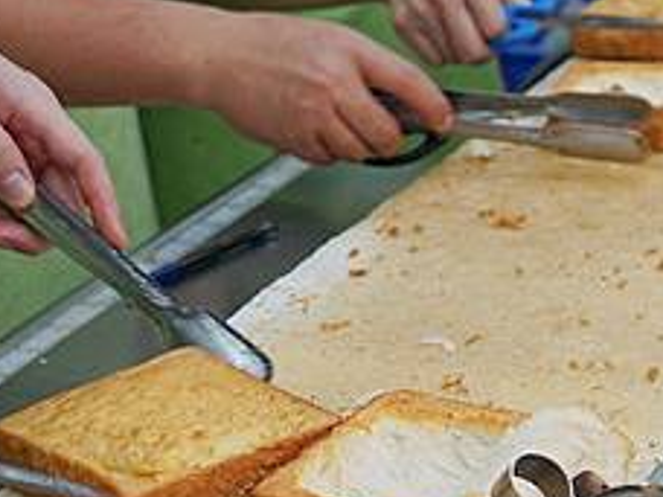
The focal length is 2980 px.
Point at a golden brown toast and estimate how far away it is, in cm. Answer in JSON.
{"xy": [161, 446], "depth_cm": 123.3}
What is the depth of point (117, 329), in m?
1.445
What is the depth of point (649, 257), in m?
1.483
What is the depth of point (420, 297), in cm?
144.6
